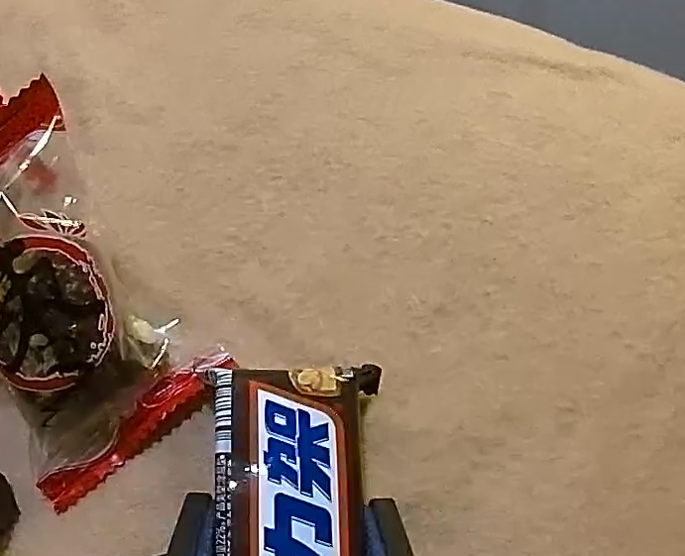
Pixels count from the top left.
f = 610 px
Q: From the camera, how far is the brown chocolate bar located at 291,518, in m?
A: About 0.102 m
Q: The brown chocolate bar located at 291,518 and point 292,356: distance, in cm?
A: About 4.5 cm
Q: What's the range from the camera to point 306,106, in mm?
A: About 183 mm
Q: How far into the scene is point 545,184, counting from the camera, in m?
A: About 0.168 m
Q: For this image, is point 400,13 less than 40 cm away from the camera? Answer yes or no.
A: Yes
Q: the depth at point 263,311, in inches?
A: About 5.8 in
